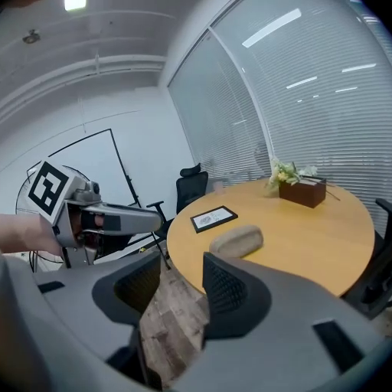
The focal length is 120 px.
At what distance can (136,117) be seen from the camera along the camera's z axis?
1.381m

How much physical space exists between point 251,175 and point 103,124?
1985 mm

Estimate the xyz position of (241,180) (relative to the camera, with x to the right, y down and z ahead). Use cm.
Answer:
(49.6, -16.9, 123.2)

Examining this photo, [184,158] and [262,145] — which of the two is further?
[184,158]

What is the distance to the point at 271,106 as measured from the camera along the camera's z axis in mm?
676

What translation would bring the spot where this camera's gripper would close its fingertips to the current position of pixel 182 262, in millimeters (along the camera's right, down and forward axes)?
(-21, 161, 237)

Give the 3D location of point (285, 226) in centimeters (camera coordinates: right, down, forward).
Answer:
(31.4, 10.4, 35.5)

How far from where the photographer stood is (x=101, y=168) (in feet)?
3.100

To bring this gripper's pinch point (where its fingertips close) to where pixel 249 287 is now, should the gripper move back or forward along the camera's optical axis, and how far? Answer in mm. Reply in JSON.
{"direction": "back", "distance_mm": 50}

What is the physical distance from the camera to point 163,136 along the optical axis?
1582 mm

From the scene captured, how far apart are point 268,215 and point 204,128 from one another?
1.247 meters

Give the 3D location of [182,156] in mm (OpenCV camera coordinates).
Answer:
(-199, -613, 1732)

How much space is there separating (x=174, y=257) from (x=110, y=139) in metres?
1.294

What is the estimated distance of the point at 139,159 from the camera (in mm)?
1451

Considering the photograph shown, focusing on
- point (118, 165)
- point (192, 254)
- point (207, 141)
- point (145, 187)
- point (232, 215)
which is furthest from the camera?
point (145, 187)

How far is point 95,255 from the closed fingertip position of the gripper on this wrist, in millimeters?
121

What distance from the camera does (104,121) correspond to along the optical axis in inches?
45.71

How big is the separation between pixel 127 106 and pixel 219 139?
147.3cm

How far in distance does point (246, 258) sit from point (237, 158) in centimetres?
107.0

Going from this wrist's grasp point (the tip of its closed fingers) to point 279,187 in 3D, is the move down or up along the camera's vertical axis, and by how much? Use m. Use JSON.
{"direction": "up", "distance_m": 0.093}

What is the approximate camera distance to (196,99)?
116.5 cm

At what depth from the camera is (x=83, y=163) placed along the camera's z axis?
83.9cm

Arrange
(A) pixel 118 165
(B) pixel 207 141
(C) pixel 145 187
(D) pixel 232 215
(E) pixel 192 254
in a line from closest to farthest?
1. (E) pixel 192 254
2. (D) pixel 232 215
3. (A) pixel 118 165
4. (B) pixel 207 141
5. (C) pixel 145 187

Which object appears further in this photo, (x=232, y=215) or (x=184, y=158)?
(x=184, y=158)

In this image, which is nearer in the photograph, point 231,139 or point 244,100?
point 244,100

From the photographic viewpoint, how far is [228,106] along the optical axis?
0.954 metres

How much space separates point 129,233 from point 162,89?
2287 mm
